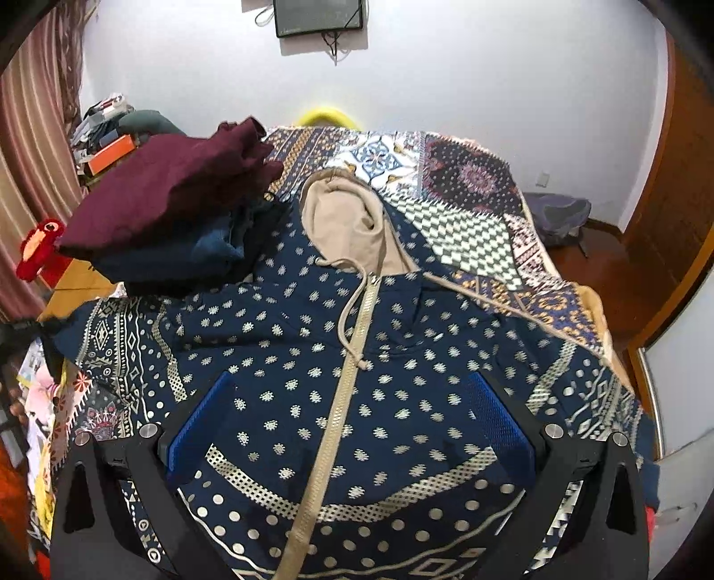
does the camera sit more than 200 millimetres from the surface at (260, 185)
Yes
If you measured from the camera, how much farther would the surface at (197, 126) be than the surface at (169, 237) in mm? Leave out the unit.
950
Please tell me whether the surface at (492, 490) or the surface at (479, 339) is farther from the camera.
surface at (479, 339)
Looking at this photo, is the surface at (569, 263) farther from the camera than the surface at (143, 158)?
Yes
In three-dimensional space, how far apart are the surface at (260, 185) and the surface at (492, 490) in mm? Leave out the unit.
369
